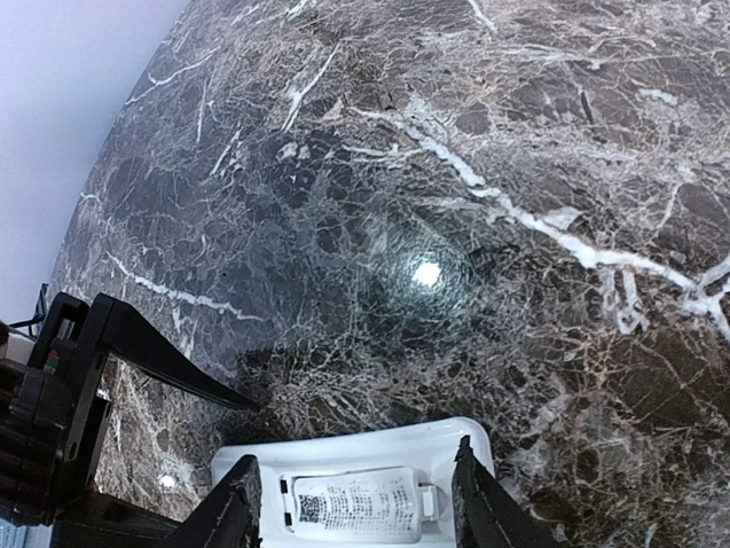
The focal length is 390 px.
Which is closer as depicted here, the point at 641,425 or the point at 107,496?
the point at 641,425

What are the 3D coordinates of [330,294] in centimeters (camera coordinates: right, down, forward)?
(-1.5, 0.9, 17.4)

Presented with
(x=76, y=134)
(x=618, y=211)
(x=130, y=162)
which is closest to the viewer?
(x=618, y=211)

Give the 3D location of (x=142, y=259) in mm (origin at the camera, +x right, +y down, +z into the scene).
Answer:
(-186, -12, 293)

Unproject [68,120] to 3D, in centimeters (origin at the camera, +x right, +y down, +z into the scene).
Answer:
(-47.8, -24.9, 47.5)

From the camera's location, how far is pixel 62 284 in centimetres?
44.9

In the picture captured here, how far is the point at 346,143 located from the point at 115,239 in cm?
29.3

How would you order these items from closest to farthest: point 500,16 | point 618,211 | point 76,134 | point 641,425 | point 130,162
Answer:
point 641,425, point 618,211, point 500,16, point 130,162, point 76,134

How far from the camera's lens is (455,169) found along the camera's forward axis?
0.510 feet

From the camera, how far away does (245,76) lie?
0.281 meters

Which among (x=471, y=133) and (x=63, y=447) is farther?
(x=471, y=133)

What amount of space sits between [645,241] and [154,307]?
0.296m

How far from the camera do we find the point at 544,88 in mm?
141

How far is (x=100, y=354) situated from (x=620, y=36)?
26.0 centimetres

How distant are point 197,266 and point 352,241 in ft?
0.402

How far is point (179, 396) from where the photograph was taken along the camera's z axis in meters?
0.218

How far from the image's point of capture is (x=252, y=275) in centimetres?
20.6

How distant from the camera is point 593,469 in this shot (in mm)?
99

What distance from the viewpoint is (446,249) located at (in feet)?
0.489

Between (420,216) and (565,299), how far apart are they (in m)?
0.068

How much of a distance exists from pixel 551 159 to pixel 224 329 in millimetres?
183

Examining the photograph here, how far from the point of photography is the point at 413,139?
0.171 meters

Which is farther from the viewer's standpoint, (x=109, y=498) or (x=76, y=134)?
(x=76, y=134)
